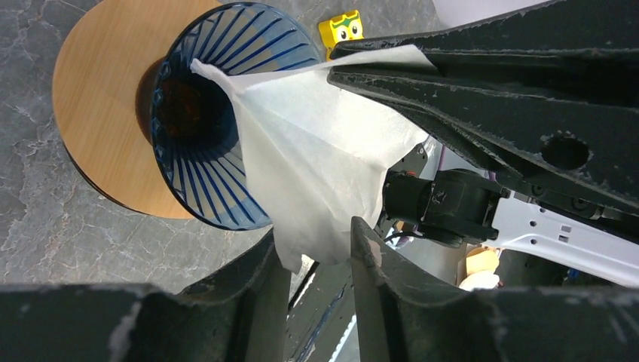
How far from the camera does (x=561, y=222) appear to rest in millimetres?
331

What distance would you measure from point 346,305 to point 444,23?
45.9 cm

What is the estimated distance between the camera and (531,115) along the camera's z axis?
0.081 meters

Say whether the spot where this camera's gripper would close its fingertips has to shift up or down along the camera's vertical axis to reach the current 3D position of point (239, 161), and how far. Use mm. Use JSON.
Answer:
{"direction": "up", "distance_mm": 30}

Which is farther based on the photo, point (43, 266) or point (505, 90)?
point (43, 266)

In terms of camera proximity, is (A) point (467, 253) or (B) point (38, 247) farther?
(A) point (467, 253)

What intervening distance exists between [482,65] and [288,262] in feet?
0.301

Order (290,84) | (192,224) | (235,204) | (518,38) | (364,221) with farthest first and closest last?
1. (192,224)
2. (235,204)
3. (364,221)
4. (290,84)
5. (518,38)

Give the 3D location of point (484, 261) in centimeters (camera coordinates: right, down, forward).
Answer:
(32.3, 16.1, 65.8)

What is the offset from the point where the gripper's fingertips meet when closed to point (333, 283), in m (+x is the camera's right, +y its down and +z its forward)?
(0.013, 0.112, 0.269)

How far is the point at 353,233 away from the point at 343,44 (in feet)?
0.228

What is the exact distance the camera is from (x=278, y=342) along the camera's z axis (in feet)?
0.328

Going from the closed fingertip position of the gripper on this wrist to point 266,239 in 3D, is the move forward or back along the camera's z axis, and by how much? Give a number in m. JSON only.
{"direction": "back", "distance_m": 0.039}

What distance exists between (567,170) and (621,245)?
1.103 feet

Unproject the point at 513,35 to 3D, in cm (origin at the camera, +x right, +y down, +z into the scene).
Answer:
(4.9, -3.8, 8.4)

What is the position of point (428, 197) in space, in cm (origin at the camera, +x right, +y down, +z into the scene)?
(12.7, 1.9, 39.8)

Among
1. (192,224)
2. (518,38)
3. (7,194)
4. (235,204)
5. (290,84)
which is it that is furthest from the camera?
(192,224)

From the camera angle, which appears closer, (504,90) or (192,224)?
(504,90)

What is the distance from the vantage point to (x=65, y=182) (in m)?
0.217

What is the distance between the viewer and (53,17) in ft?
0.658

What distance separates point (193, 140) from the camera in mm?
190

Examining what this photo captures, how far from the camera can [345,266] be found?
0.429 metres

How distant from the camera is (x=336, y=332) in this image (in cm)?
43.8

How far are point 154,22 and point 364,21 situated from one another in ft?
0.948

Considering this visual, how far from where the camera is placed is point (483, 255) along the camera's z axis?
652 mm

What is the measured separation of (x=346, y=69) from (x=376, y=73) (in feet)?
0.039

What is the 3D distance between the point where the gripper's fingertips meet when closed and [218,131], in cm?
9.1
